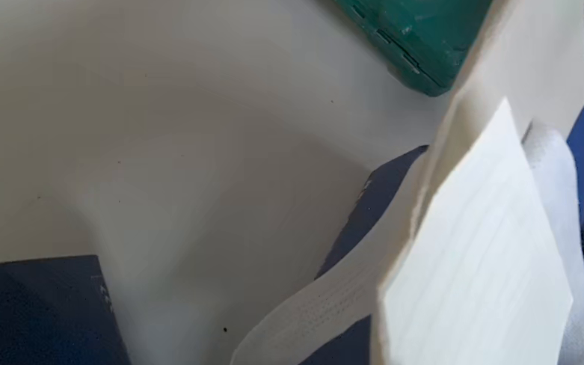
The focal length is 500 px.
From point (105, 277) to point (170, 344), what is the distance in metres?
0.051

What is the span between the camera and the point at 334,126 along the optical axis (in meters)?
0.348

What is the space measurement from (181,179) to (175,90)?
5.7 centimetres

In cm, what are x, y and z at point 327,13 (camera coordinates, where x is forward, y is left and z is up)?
(37.0, -2.8, 12.0)

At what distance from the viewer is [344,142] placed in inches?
13.61

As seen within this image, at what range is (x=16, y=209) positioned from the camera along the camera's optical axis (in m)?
0.315

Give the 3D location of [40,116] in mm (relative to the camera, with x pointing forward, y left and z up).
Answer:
(330, 145, 39)

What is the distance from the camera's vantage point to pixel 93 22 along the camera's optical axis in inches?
13.71

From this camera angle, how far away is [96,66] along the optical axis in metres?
0.341

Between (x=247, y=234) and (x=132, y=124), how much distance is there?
96 mm

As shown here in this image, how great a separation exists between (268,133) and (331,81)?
0.059 meters

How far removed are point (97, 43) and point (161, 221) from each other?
118 millimetres

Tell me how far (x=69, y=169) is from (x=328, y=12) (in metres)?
0.197

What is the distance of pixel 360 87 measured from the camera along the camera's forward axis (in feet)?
1.174

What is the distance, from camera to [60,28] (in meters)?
0.345

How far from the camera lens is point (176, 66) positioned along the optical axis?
34.7 centimetres

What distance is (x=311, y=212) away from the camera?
1.089ft

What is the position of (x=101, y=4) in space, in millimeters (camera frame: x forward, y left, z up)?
(352, 123, 113)
